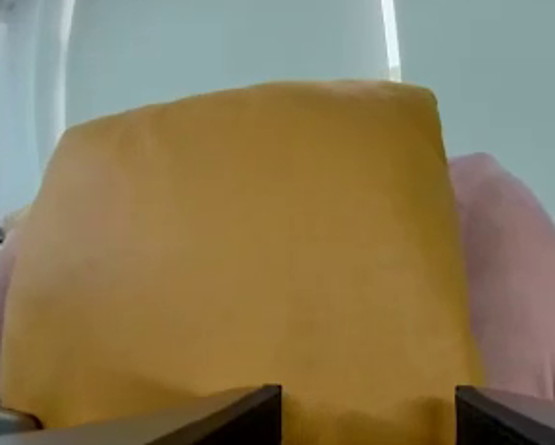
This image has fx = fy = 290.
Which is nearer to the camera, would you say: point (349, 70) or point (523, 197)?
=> I'd say point (523, 197).
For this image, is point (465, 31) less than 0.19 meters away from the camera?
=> No.
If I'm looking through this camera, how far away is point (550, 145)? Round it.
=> I'd estimate 0.42 meters.
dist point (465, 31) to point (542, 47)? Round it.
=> Somewhere around 0.17 meters.
